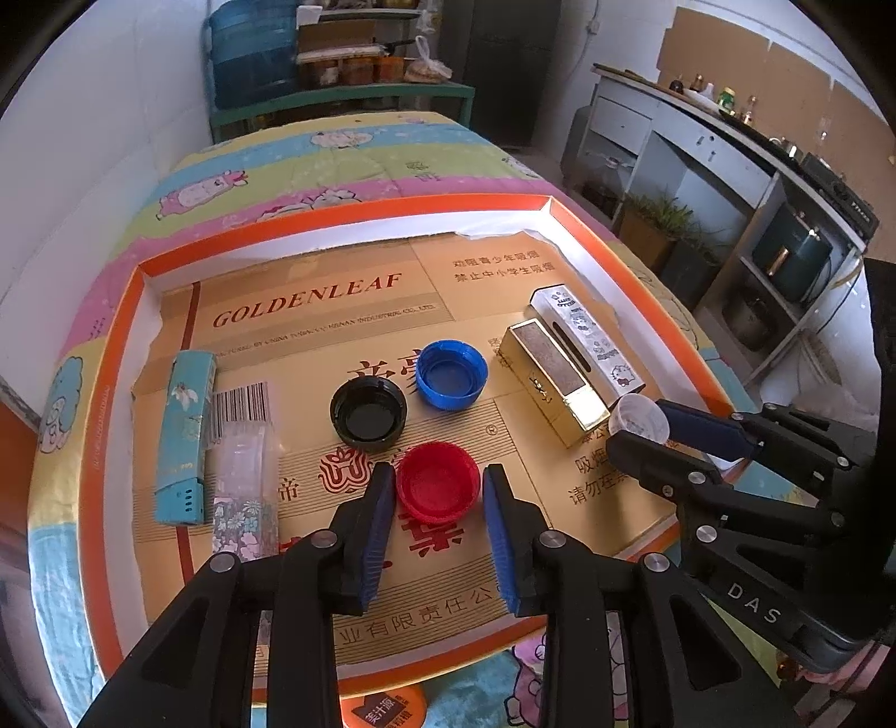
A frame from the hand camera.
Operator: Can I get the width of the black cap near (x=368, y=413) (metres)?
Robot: 0.031
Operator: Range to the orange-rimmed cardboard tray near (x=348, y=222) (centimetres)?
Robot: 19.7
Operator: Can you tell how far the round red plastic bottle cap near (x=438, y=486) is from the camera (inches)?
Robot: 5.0
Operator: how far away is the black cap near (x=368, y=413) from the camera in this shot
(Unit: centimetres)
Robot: 13.9
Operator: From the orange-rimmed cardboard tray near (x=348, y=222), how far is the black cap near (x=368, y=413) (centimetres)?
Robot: 13.2
